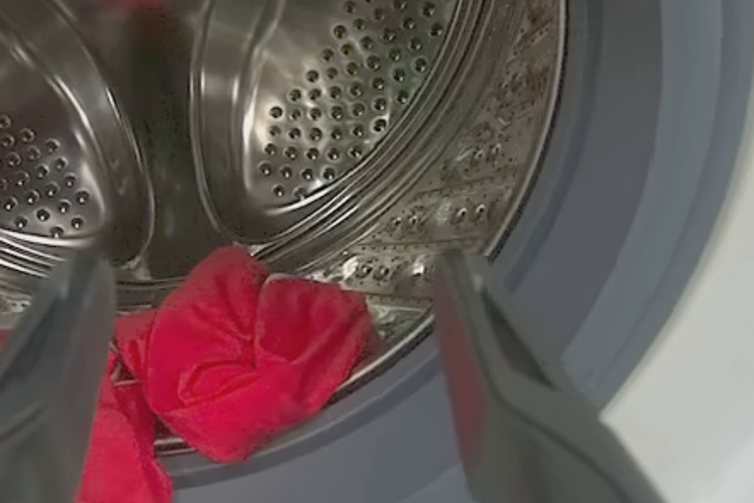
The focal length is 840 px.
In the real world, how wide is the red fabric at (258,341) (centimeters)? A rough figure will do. 8 cm.
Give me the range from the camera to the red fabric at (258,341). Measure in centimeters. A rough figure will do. 32 cm.
